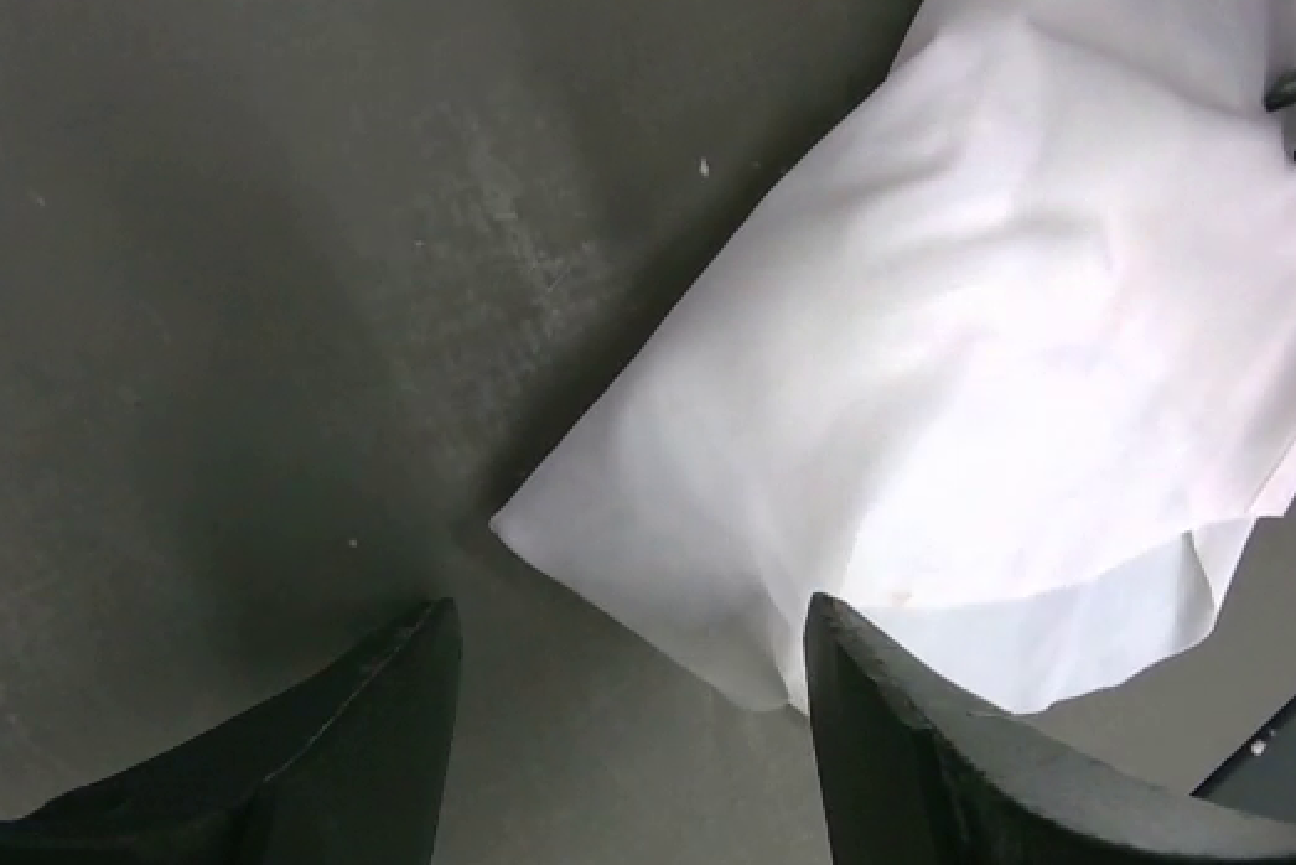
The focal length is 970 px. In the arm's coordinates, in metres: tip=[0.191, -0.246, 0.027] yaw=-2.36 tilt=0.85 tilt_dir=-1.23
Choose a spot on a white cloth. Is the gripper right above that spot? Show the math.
White cloth: at (1042, 335)
Going straight down, the gripper lands at: (602, 610)
Offset right in the picture ≈ 0.099 m
Offset up in the picture ≈ 0.046 m
Picture right, in the arm's axes = (cos(yaw), sin(yaw)) = (cos(-2.36), sin(-2.36)) = (-0.710, -0.704)
Picture up, in the arm's axes = (-sin(yaw), cos(yaw)) = (0.704, -0.710)
Move = offset right × picture right + offset up × picture up = 0.099 × (-0.710, -0.704) + 0.046 × (0.704, -0.710) = (-0.038, -0.102) m
Goal = tip + move = (0.191, -0.246) + (-0.038, -0.102) = (0.153, -0.348) m
Length of the move = √((-0.038)² + (-0.102)²) = 0.109 m
Lined up (within 0.02 m)? 0.109 ≥ 0.02, so no
